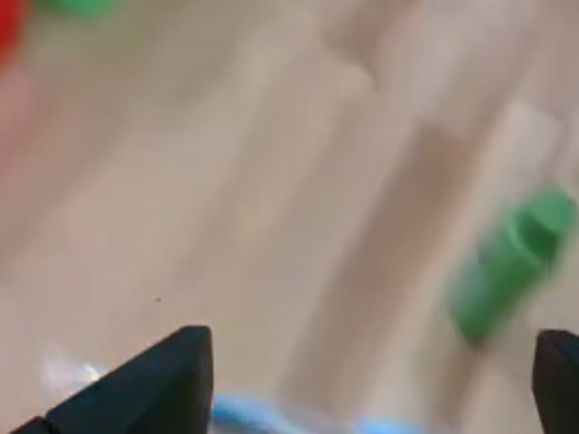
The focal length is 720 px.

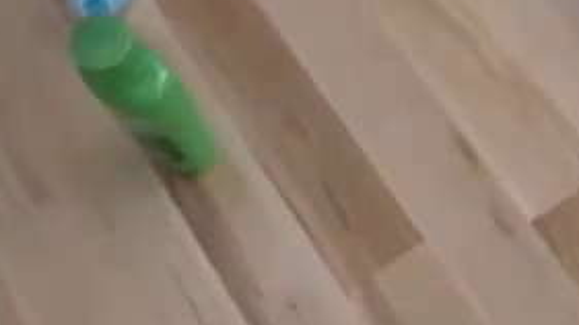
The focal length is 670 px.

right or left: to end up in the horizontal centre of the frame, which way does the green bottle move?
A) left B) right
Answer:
B
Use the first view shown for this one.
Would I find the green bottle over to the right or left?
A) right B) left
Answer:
A
